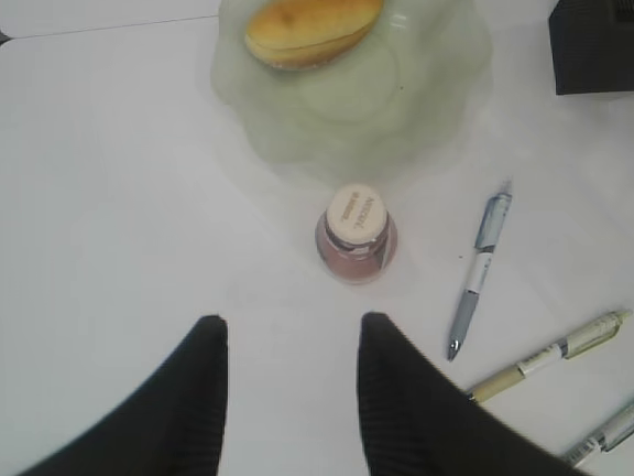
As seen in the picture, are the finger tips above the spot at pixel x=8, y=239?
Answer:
no
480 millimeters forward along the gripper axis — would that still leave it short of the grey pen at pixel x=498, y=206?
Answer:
no
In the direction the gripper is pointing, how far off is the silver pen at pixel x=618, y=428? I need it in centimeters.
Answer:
20.7 centimeters
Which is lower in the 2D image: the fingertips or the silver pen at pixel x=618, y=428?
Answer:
the silver pen at pixel x=618, y=428
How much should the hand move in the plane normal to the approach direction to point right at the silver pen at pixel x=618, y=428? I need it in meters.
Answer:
0.235 meters to the right / 0.210 meters down
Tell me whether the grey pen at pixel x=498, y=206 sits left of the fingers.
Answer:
no
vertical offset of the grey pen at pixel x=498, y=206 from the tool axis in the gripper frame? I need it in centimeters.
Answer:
7.8 centimeters down
